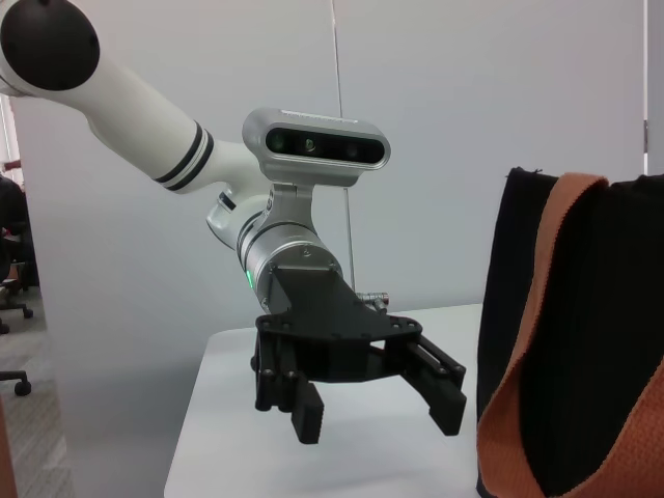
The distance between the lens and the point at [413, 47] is 813 millimetres.
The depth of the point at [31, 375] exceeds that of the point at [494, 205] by 2050 millimetres.
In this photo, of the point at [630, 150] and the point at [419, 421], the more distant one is the point at [630, 150].
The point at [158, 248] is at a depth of 829 millimetres.
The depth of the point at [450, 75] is 824 millimetres.
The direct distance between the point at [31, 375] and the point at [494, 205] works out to 2688 millimetres.
